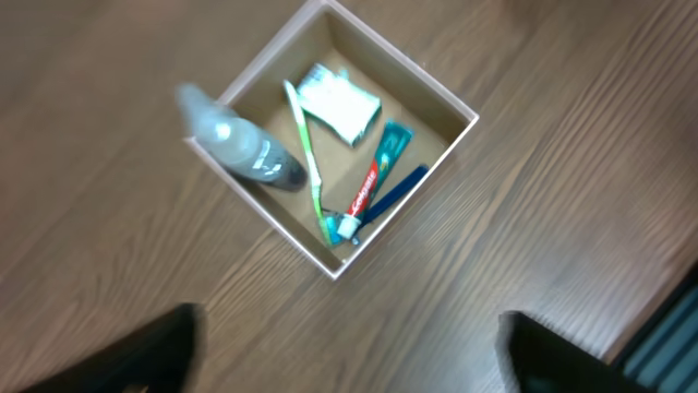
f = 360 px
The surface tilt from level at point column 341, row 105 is 2°.
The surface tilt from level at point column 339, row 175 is 0°.
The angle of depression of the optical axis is 83°.
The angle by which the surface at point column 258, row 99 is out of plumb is 2°.
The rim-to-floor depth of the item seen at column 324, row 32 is 99 mm.
